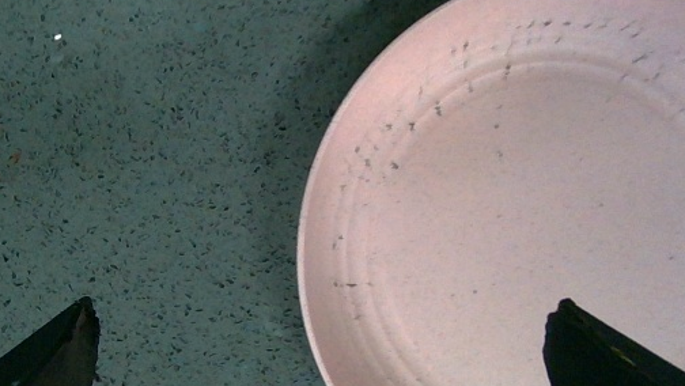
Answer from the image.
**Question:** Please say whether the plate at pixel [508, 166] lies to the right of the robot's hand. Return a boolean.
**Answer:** True

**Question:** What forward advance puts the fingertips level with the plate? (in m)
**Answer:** ~0.13 m

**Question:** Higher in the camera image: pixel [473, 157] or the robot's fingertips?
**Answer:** Pixel [473, 157]

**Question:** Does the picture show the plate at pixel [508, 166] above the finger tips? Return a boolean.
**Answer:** True

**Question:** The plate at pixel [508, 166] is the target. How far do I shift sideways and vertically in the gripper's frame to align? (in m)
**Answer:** Right by 0.09 m, down by 0.03 m

